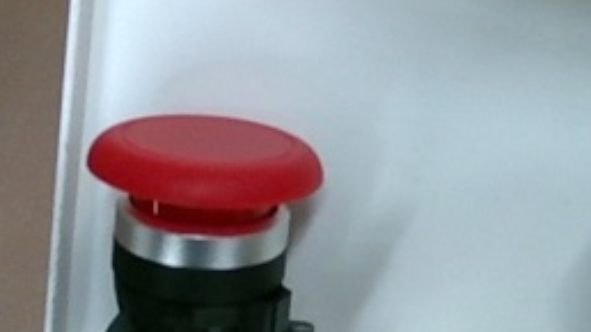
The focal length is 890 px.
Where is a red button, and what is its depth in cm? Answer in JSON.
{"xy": [211, 170], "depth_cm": 14.2}
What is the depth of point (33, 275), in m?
0.335
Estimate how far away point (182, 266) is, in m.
0.145
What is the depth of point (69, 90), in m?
0.161
